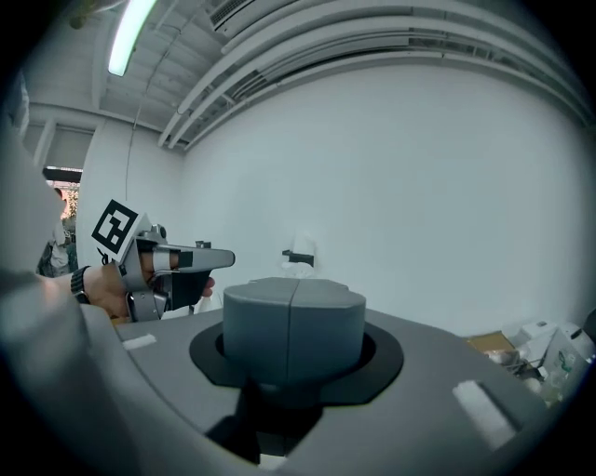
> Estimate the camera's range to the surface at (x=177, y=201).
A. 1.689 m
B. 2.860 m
A. 1.689 m
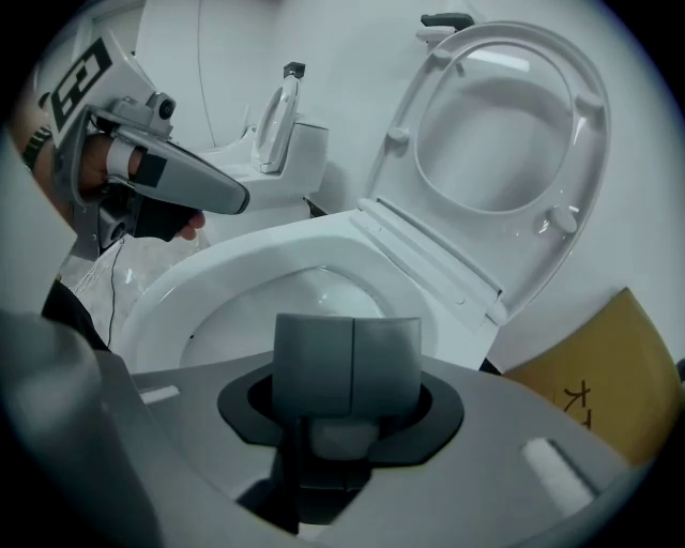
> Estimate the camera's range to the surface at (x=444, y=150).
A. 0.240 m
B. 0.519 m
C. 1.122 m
A. 0.240 m
